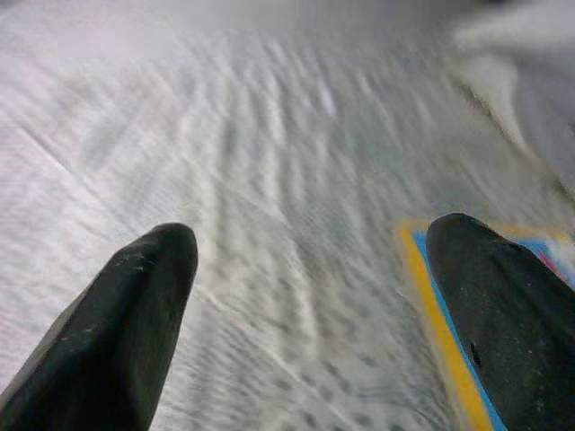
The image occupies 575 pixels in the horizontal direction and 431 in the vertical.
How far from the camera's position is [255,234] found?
0.988ft

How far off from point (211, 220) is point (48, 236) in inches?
5.09

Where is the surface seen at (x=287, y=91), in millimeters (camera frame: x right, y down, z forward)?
(-6, -175, 514)

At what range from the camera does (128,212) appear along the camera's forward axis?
315mm

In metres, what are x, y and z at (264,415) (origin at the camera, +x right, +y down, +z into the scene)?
(-0.015, 0.111, 0.201)

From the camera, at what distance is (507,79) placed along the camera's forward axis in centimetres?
43.9

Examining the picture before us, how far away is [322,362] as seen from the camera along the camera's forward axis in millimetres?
225

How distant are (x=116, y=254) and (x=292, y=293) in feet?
0.629

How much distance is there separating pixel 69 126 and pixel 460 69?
0.534m

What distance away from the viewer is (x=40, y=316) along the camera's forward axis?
23.9 cm

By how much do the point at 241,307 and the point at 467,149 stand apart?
332mm

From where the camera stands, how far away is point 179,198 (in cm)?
33.1

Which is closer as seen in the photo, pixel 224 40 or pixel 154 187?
pixel 154 187

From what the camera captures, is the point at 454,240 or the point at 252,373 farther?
the point at 252,373

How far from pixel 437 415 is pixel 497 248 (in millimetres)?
173

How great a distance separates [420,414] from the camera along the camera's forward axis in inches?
8.06

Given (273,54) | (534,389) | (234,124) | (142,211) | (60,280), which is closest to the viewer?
(534,389)

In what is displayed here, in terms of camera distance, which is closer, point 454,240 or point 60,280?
point 454,240

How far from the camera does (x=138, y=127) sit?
0.423 metres

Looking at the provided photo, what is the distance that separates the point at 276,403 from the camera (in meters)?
0.206

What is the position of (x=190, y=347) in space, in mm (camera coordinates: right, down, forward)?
(-63, 83, 228)

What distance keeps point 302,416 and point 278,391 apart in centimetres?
1.9

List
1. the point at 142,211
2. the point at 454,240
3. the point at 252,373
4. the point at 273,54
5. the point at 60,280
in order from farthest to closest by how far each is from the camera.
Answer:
the point at 273,54, the point at 142,211, the point at 60,280, the point at 252,373, the point at 454,240
